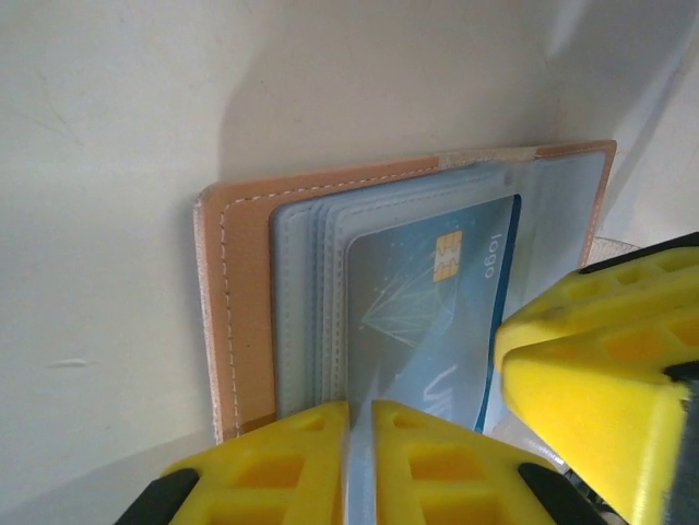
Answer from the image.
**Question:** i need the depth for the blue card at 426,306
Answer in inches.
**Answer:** around 3.9 inches

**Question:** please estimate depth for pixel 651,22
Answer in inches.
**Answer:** around 6.6 inches

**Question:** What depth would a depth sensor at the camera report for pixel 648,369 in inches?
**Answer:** around 3.2 inches

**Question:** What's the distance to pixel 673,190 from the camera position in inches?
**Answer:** around 10.8 inches

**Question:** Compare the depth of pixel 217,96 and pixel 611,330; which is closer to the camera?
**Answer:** pixel 217,96

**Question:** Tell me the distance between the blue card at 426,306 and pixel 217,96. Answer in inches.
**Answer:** around 2.4 inches

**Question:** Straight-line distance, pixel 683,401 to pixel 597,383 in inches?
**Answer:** around 0.5 inches

